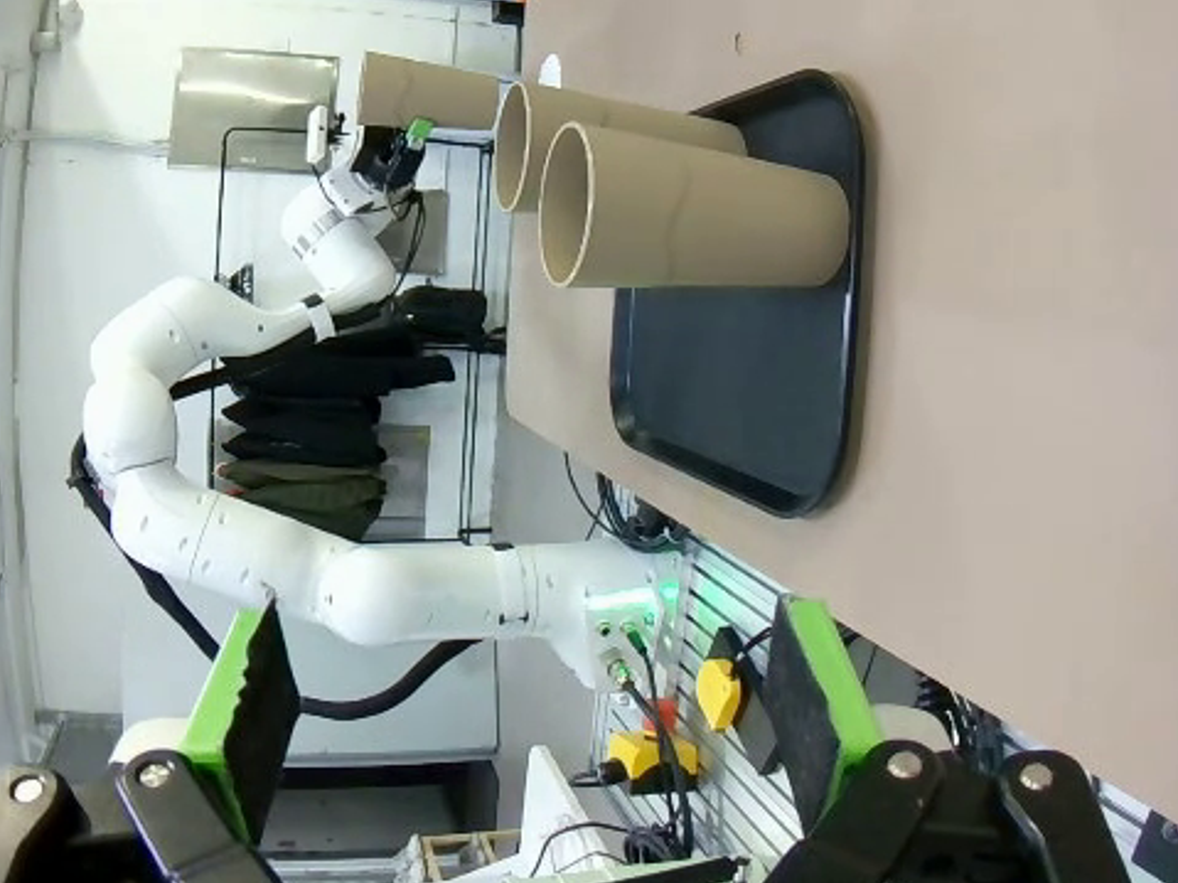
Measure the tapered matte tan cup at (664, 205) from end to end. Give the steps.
Actual size ≈ 17.1 cm
Edge pixels: (542, 205), (847, 205)
Size in the image = 847 − 542 = 305 px
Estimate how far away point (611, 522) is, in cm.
104.6
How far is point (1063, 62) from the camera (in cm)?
31.1
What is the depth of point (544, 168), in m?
0.487
